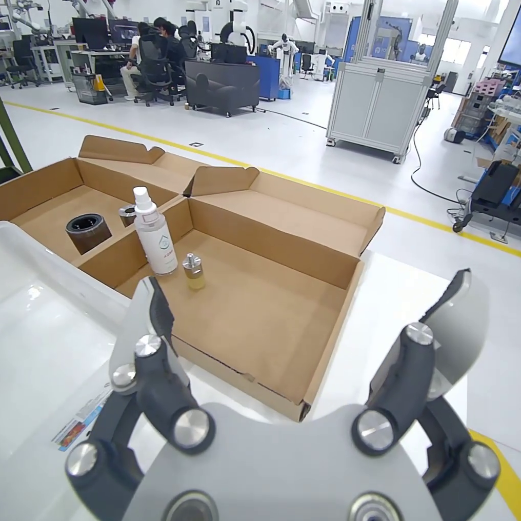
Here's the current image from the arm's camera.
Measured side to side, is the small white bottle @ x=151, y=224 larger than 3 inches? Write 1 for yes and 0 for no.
0
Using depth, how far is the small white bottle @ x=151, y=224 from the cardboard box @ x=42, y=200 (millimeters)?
383 millimeters
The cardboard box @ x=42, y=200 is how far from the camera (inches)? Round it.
19 inches
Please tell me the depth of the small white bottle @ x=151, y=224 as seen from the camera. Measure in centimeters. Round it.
32 centimeters
